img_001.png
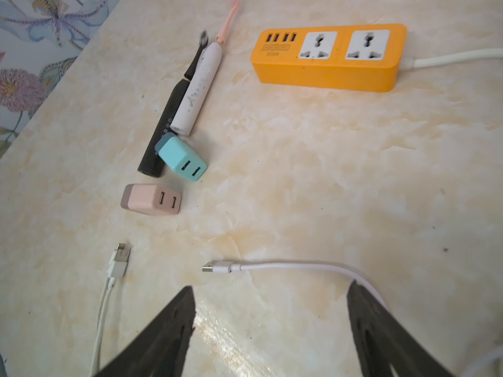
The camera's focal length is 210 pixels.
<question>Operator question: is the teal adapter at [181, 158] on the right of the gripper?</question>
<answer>no</answer>
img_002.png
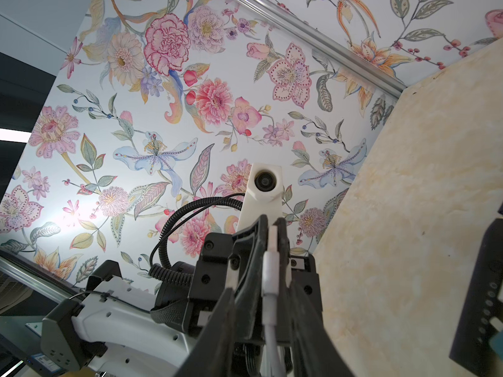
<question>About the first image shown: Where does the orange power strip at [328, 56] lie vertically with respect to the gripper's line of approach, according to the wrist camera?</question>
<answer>up by 9.7 cm</answer>
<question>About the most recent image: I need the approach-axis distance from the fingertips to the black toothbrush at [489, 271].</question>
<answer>about 7.7 cm</answer>
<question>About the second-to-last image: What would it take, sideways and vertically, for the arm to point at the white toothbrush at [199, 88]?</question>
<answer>left by 10.1 cm, up by 6.5 cm</answer>
